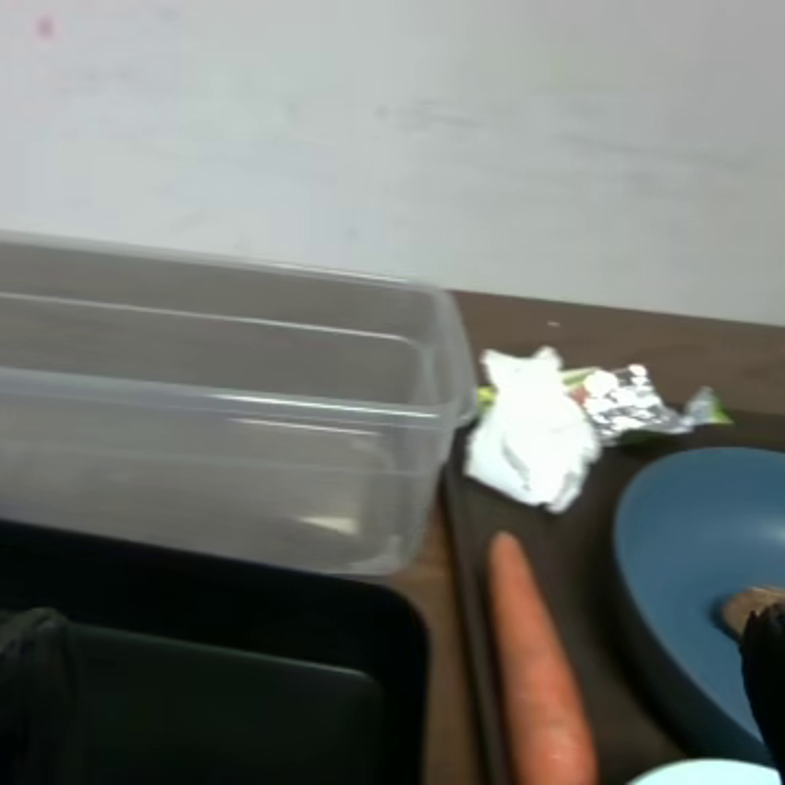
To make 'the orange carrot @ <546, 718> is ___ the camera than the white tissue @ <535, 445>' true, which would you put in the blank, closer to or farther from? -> Closer to
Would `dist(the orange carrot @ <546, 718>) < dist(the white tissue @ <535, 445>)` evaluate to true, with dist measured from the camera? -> Yes
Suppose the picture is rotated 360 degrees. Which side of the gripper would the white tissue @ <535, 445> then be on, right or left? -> Right
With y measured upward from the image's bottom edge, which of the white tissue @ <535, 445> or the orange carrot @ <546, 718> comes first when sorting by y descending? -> The white tissue
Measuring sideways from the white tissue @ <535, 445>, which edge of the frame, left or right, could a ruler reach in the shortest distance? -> Right
